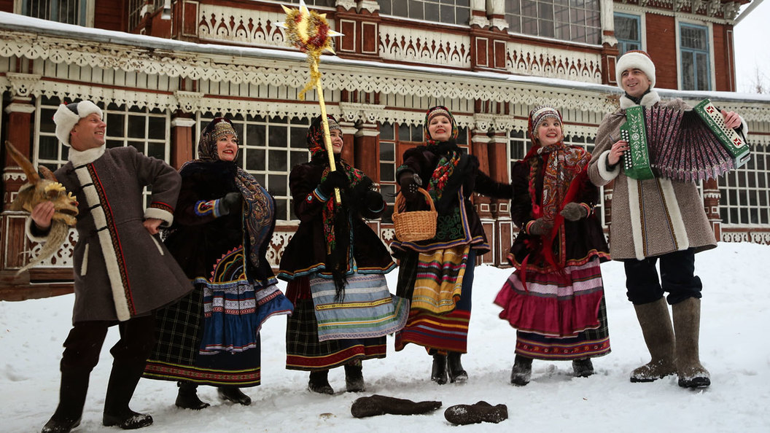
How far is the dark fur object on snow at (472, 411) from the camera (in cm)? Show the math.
Endpoints: (444, 414), (508, 411)
Real size: about 31.3 cm
Size in the image = sqrt((508 - 444)^2 + (414 - 411)^2) = 64 px
Focal length: about 670 px
Distance = focal length * real size / size in the image = 670 * 31.3 / 64 = 327.7 cm
